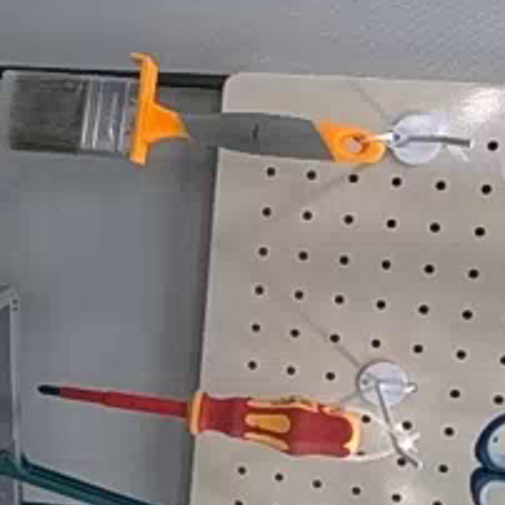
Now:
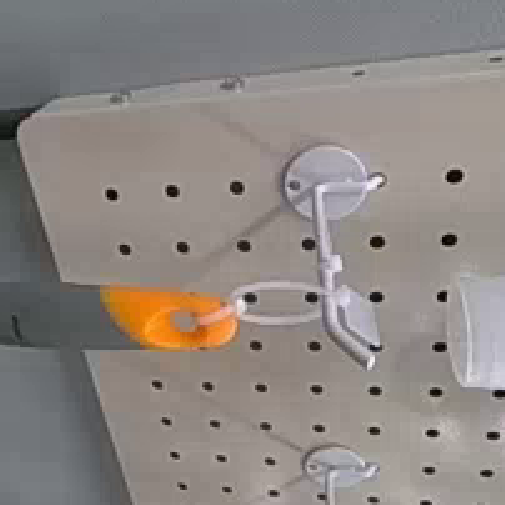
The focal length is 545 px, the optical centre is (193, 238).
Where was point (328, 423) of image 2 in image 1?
[384, 338]
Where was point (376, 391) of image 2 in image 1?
[424, 309]
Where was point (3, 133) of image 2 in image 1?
[212, 83]
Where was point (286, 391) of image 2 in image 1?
[357, 304]
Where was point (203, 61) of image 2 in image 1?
[346, 67]
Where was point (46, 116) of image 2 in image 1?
[246, 75]
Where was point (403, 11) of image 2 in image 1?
[468, 58]
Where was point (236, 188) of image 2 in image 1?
hidden
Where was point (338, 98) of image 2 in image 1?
[431, 88]
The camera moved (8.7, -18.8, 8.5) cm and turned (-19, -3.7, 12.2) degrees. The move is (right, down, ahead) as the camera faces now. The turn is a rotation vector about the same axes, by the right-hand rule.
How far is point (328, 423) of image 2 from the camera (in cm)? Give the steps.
Match in image 1: (384, 338)
Lens distortion: small
Without the rotation = (384, 338) rotated by (19, 3.7, -12.2) degrees = (424, 109)
Shift in y = 109 - 423 = -314 px
Pixels from centre = 109 - 238 = -129 px
Depth = (focal length * move down - pixels from centre * move ahead) / shift = (545 * (-18.8) - (-129) * 8.5) / (-314) = (-10246 - (-1096.5)) / (-314) = -9149.5 / (-314) = 29.1 cm
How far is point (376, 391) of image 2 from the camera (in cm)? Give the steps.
Match in image 1: (424, 309)
Lens distortion: small
Without the rotation = (424, 309) rotated by (19, 3.7, -12.2) degrees = (464, 69)
Shift in y = 69 - 391 = -322 px
Pixels from centre = 69 - 238 = -169 px
Depth = (focal length * move down - pixels from centre * move ahead) / shift = (545 * (-18.8) - (-169) * 8.5) / (-322) = (-10246 - (-1436.5)) / (-322) = -8809.5 / (-322) = 27.4 cm
